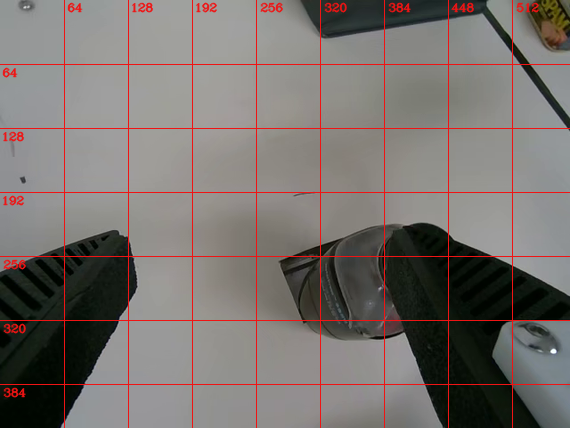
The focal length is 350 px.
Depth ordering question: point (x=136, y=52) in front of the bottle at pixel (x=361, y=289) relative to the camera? no
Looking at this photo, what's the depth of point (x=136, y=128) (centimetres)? 34.3 centimeters
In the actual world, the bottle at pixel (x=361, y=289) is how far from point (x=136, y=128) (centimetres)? 27.0 centimeters
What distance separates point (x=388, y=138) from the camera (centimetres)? 40.4 centimeters
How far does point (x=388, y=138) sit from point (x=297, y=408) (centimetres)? 29.5 centimeters
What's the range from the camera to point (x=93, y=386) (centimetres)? 26.2 centimeters
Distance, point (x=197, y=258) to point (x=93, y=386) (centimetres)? 12.4 centimeters
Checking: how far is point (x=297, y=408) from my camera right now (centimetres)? 28.5 centimeters
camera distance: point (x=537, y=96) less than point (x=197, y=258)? no
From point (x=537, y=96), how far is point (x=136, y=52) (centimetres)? 52.8 centimeters
